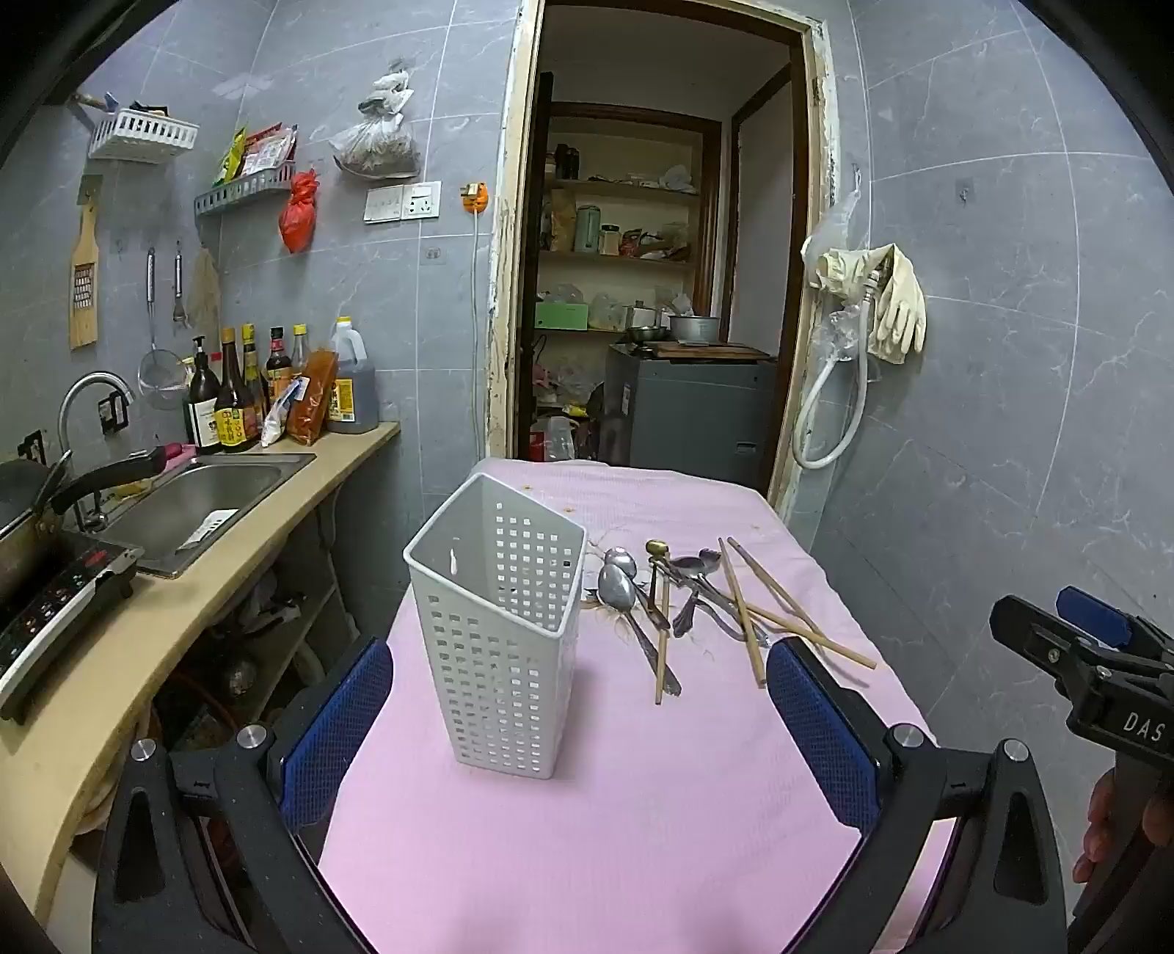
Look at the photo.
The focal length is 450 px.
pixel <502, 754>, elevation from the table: 25 mm
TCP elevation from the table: 189 mm
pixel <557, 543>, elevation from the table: 122 mm
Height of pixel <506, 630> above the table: 137 mm
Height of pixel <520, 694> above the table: 91 mm
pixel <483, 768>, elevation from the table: 0 mm
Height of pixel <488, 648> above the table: 122 mm
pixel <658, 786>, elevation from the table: 0 mm
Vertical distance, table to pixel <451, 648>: 115 mm
